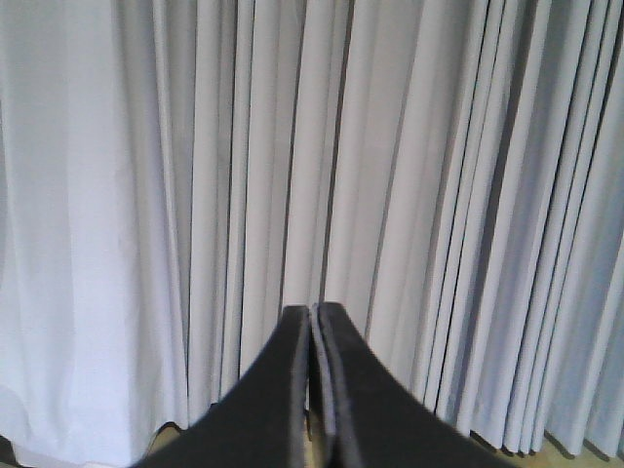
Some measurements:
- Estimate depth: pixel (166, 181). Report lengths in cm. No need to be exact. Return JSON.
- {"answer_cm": 116}
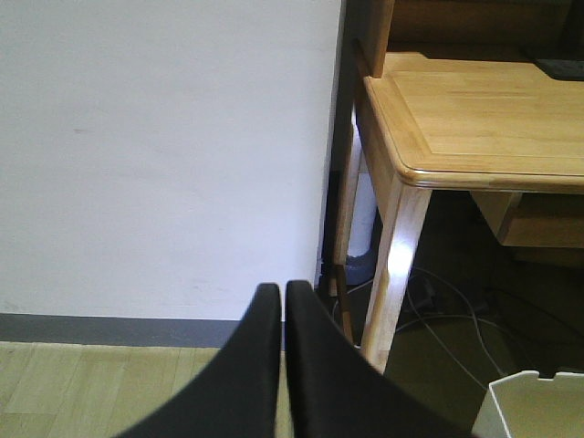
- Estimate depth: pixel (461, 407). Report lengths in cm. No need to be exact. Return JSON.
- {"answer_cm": 110}
